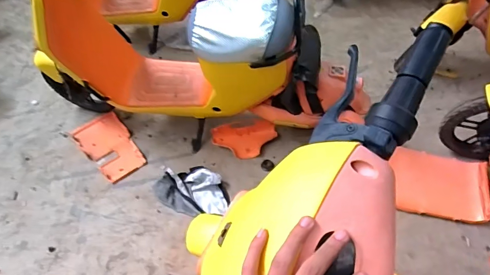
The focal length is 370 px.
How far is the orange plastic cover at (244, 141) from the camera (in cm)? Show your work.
Edge pixels: (213, 144), (277, 132)
Actual size ≈ 30.1 cm
Size in pixels = √((277 − 213)² + (144 − 132)²) = 65 px
Depth = focal length × actual size / size in pixels = 370 × 30.1 / 65 = 171.3 cm
